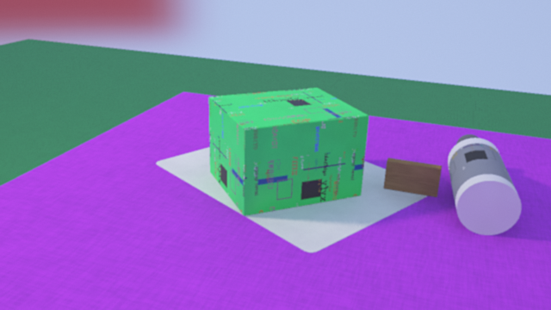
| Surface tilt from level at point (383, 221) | 2 degrees |
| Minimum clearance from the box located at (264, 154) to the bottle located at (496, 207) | 3.6 in |
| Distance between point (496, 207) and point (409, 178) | 4.2 in |
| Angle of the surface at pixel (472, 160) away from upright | 63 degrees |
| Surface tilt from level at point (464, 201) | 90 degrees |
